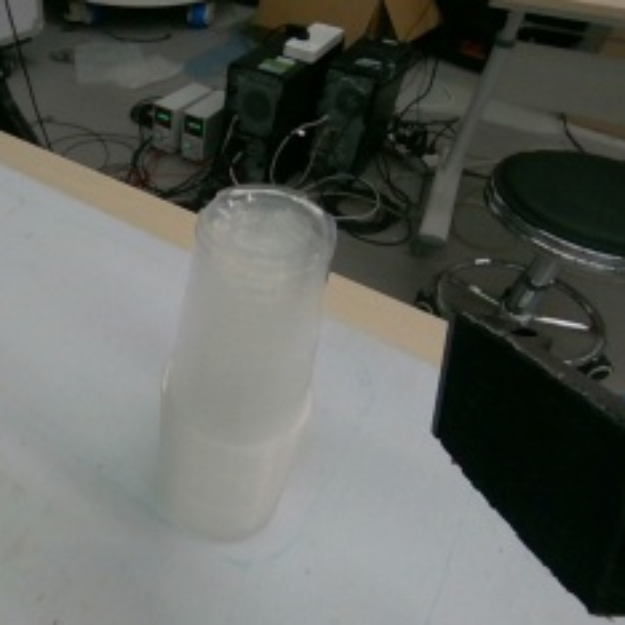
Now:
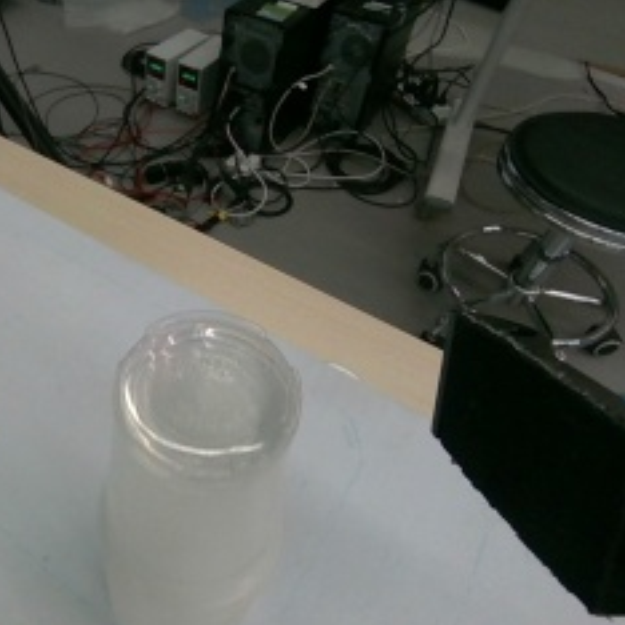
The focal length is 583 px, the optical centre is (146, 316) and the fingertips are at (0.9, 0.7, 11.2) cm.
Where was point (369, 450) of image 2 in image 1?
[380, 387]
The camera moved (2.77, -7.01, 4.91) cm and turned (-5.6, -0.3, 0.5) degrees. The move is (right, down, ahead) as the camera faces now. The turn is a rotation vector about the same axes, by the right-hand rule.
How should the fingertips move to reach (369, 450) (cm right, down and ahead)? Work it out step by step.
Same point in image 1: (380, 387)
Lens distortion: small
Corrected for the turn = (380, 387) rotated by (5.6, 0.3, -0.5) degrees = (382, 328)
Shift in y = 328 − 450 = -122 px
Pixels from centre = 328 − 316 = 12 px
Depth = (focal length × move down − pixels from centre × move ahead) ÷ shift = (583 × (-7.01) − 12 × 4.91) ÷ (-122) = (-4086.83 − 58.92) ÷ (-122) = -4145.75 ÷ (-122) = 34.0 cm
Right of the camera = (x − centre x) × depth ÷ focal length = (369 − 146) × 34.0 ÷ 583 = 13.0 cm
Down from the camera = (y − centre y) × depth ÷ focal length = (450 − 316) × 34.0 ÷ 583 = 7.8 cm
From the fingertips = (right, down, depth) − fingertips = (13.0, 7.8, 34.0) − (0.9, 0.7, 11.2) = (12.1, 7.1, 22.8) cm
Between the fingers? no
